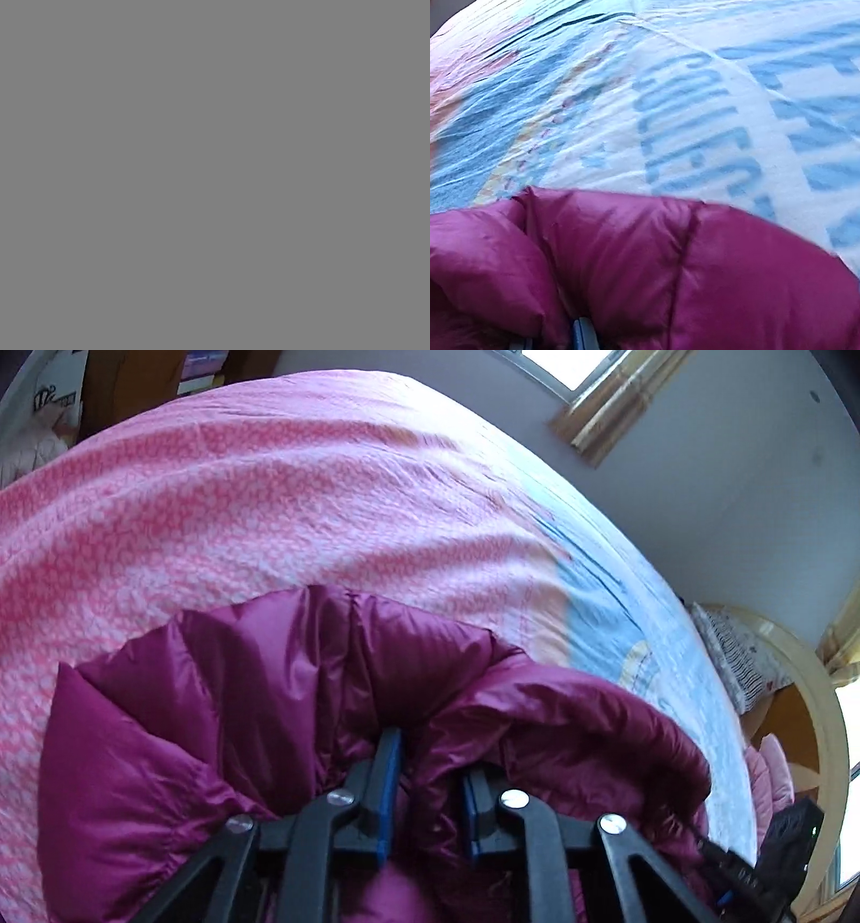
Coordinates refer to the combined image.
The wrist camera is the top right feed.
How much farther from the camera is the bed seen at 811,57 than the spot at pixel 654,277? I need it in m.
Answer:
0.061 m
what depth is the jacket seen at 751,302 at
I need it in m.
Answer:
0.080 m
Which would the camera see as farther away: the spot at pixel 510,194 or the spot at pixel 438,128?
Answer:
the spot at pixel 438,128
